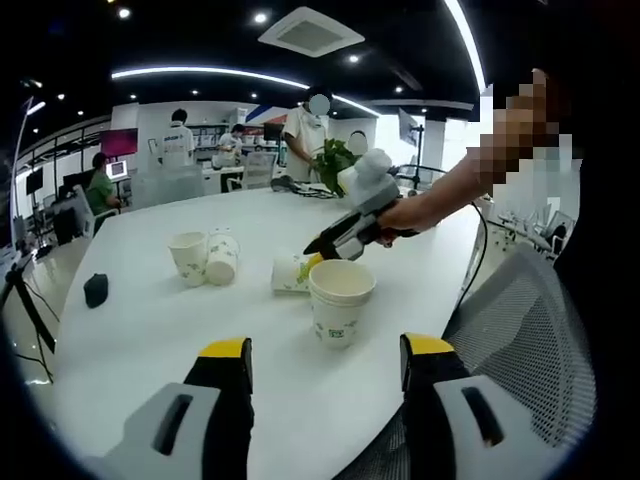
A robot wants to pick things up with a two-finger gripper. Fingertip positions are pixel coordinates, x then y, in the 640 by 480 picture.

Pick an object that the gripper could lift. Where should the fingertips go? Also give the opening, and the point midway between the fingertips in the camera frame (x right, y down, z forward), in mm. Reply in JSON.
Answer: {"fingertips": [[301, 290], [377, 300]], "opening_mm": 90, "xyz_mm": [18, 64, 239]}

